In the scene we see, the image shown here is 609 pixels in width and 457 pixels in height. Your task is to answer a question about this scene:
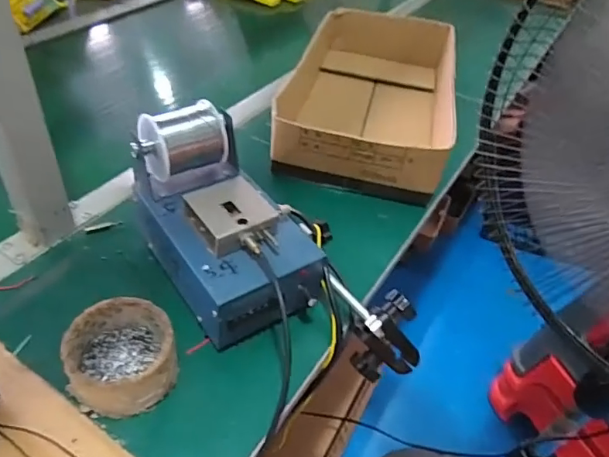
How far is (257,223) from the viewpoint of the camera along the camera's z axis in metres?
0.425

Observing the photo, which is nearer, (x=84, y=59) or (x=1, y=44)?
(x=1, y=44)

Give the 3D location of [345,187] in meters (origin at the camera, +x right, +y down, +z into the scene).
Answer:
(0.050, -0.051, 0.621)

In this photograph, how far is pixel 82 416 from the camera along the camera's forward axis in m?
0.368

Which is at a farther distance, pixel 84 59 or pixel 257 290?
pixel 84 59

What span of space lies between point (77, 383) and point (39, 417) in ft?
0.146

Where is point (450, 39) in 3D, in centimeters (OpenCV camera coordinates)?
(24.8, -32.4, 85.8)

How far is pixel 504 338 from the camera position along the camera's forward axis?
1333mm

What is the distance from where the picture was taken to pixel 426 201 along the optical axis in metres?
0.615

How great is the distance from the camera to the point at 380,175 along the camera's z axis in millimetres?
598

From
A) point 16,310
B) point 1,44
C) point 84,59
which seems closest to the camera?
point 1,44

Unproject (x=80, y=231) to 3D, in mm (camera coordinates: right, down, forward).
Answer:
(-245, 3, 518)

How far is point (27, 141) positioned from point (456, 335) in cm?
122.7

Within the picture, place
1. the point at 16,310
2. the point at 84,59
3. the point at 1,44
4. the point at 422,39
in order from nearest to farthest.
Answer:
the point at 1,44 < the point at 16,310 < the point at 422,39 < the point at 84,59

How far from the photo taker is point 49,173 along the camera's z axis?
1.503ft

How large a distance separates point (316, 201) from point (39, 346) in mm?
345

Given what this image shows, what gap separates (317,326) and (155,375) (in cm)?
16.4

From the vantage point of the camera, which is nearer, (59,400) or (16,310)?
(59,400)

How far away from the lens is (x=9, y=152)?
1.369 ft

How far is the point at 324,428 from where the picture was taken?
2.815 ft

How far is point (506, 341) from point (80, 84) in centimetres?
127.8

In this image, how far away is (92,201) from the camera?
1.815ft

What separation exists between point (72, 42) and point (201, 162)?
0.906 meters
